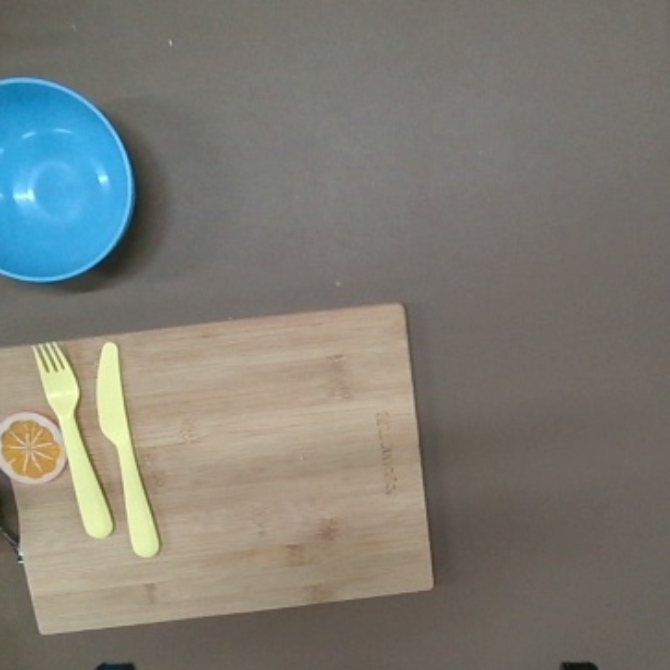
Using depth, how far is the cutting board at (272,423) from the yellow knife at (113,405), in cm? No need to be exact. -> 12
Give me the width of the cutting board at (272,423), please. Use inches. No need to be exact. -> 13
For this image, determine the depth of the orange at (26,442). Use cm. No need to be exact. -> 56
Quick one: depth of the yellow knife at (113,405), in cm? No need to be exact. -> 56
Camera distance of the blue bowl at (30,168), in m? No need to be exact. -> 0.53
